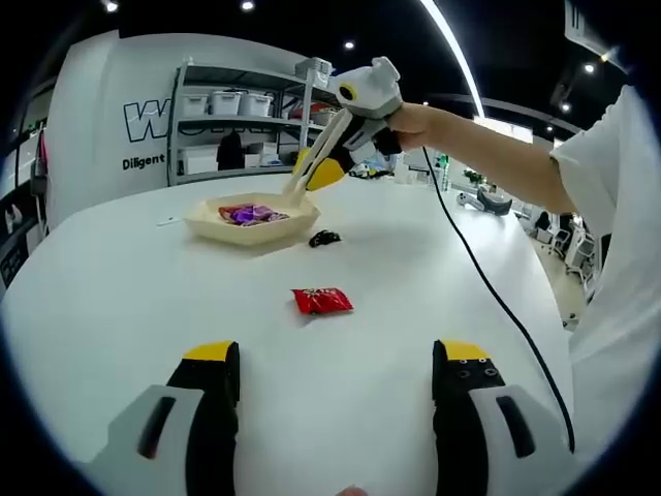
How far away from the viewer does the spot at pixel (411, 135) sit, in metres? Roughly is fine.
The camera is 0.28 metres from the spot at pixel (411, 135).
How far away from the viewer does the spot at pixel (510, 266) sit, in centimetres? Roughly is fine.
Depth: 28 centimetres.
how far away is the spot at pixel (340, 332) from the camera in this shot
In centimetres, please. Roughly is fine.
Somewhere near 15 centimetres.
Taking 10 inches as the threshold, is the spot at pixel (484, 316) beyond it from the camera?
No.
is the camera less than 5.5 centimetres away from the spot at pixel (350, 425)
No.
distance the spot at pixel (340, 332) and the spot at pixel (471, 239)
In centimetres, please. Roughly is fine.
Around 37 centimetres.
